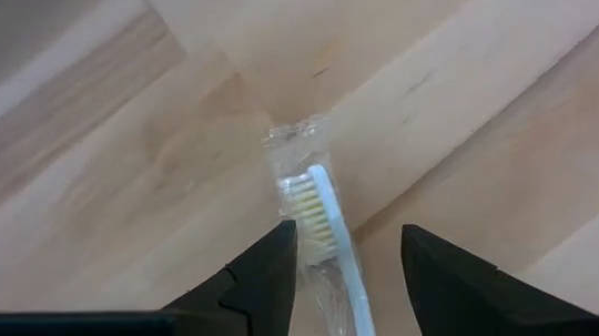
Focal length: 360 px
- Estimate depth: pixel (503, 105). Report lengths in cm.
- Close to 11.9 cm.
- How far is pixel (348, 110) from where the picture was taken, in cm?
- About 12.1 cm.
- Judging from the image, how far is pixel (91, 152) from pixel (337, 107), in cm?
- ~8.5 cm
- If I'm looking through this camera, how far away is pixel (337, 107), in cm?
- The depth is 12.1 cm.
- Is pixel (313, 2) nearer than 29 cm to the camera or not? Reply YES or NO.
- YES
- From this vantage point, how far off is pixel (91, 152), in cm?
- I'd say 12.5 cm.
